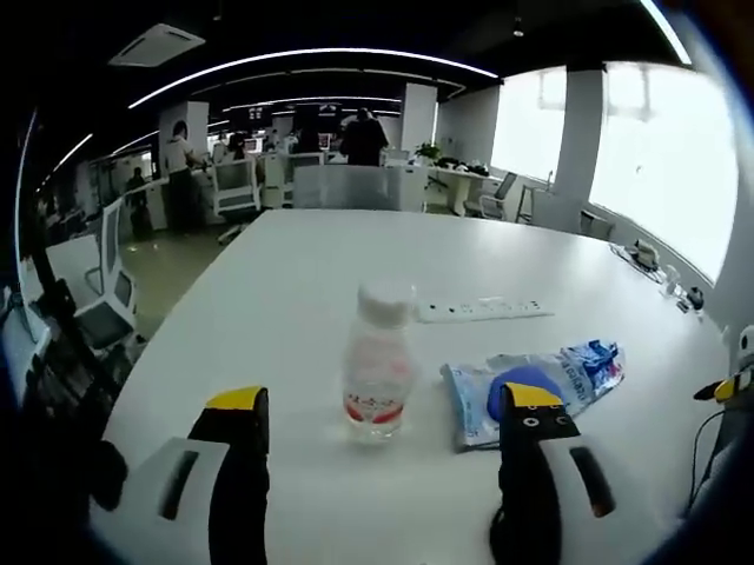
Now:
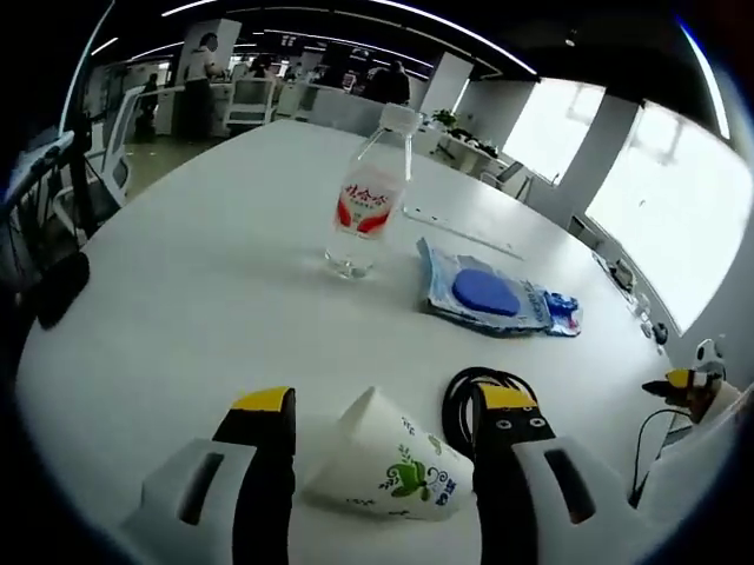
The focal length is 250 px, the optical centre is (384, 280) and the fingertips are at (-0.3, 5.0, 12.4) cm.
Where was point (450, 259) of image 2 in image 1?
[480, 371]
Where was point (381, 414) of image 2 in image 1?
out of view
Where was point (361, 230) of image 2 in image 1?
[376, 422]
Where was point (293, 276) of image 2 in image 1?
[323, 452]
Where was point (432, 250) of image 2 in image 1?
[458, 371]
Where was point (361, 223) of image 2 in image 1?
[374, 418]
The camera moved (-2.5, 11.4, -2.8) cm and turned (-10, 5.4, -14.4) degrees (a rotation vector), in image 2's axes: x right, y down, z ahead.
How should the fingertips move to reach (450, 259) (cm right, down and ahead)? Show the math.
In image 1: (480, 371)
Lens distortion: too large to triangulate
Depth by eye ≈ 33.5 cm
Right of the camera ≈ 9.2 cm
Down from the camera ≈ -2.8 cm
From the fingertips = (right, down, depth) − fingertips = (9.2, -2.8, 33.5) − (-0.3, 5.0, 12.4) = (9.5, -7.8, 21.1) cm
Between the fingers? no
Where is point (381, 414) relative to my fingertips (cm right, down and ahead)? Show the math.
In image 1: out of view, so can't triangulate
Depth by eye ≈ 11.1 cm
Right of the camera ≈ -0.2 cm
Down from the camera ≈ 6.7 cm
From the fingertips = (right, down, depth) − fingertips = (-0.2, 6.7, 11.1) − (-0.3, 5.0, 12.4) = (0.1, 1.7, -1.3) cm
Between the fingers? maybe
